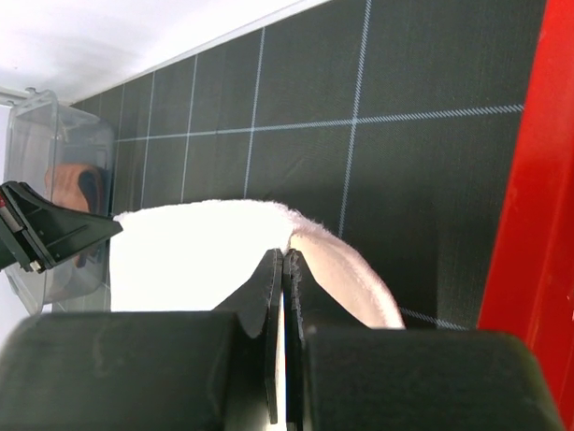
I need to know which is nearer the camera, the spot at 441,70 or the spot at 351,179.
the spot at 441,70
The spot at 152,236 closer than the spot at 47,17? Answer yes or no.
yes
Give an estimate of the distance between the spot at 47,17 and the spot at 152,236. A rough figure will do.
27 cm
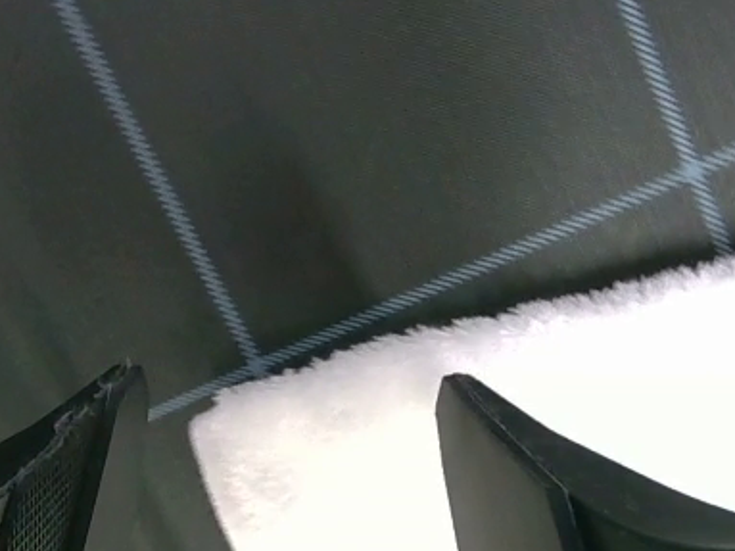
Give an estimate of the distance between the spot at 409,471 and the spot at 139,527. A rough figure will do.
7 cm
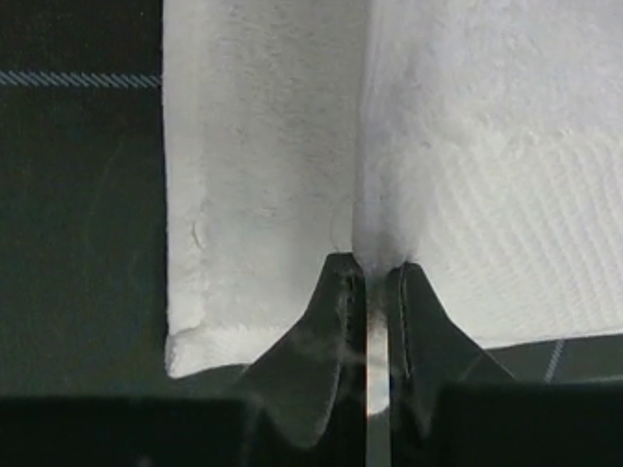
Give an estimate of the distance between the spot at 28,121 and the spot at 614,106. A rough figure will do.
14 cm
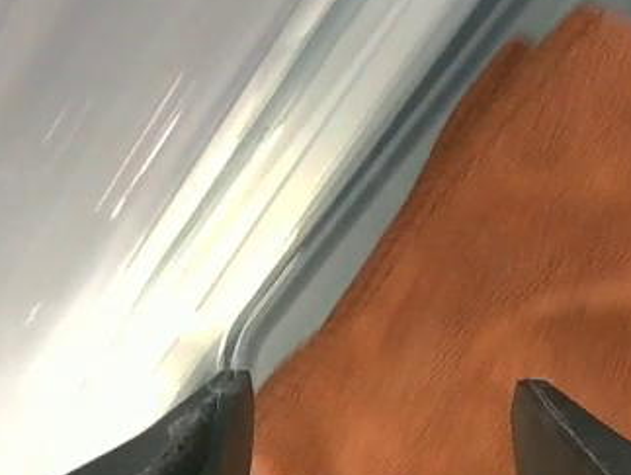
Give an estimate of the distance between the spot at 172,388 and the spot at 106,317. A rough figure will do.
3 cm
